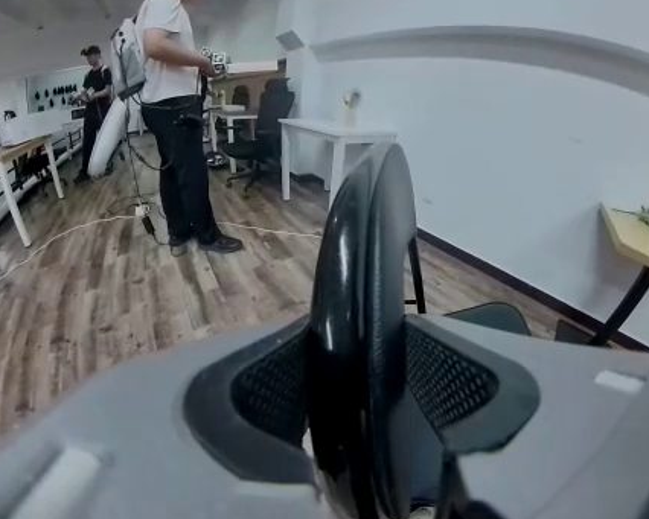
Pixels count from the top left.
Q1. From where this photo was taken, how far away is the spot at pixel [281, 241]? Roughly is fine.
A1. about 166 centimetres

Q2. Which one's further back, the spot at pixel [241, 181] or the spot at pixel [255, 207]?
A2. the spot at pixel [241, 181]

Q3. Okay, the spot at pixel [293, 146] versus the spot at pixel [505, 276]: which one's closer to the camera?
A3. the spot at pixel [505, 276]

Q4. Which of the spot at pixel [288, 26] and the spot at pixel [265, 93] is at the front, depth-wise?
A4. the spot at pixel [288, 26]

